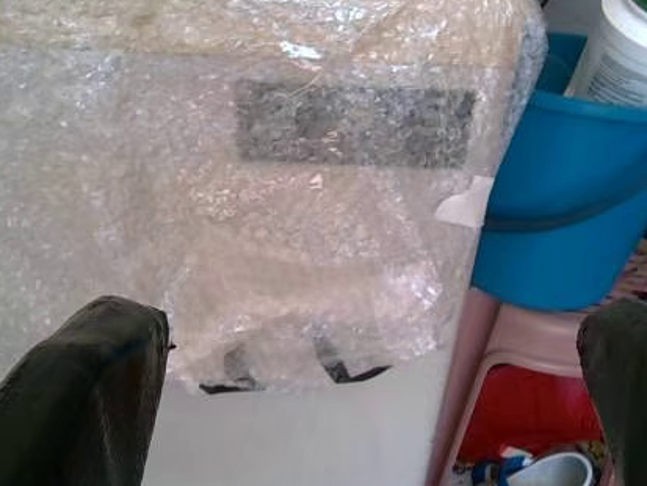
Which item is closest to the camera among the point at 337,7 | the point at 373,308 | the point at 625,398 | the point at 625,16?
the point at 625,398

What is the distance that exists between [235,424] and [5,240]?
8.85 inches

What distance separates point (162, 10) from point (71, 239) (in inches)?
5.82

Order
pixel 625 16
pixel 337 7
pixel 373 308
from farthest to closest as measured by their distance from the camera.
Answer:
pixel 625 16
pixel 373 308
pixel 337 7

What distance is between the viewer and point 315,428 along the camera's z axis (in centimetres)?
50.8

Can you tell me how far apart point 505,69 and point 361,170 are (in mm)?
99

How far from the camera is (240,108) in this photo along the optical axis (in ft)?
1.206

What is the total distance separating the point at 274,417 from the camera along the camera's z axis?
0.501m

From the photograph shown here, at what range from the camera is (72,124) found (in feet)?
1.222

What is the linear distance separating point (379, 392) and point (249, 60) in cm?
26.2

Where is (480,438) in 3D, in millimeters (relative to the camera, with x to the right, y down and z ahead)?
(227, 283, 903)

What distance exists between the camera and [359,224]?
0.401 metres

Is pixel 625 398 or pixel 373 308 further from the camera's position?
pixel 373 308

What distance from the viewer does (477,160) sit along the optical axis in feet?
1.283

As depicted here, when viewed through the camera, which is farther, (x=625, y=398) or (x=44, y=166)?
(x=44, y=166)

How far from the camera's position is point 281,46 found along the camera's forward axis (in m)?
0.355

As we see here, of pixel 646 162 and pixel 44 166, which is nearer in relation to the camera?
pixel 44 166

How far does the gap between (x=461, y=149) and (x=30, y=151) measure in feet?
0.844

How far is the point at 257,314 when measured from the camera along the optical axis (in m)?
0.416

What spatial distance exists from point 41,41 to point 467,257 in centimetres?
29.0

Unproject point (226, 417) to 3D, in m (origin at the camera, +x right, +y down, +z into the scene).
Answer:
(-0.078, 0.141, 0.505)

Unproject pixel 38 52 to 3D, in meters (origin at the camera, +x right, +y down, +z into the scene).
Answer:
(-0.159, -0.106, 0.360)

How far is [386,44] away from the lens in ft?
1.168
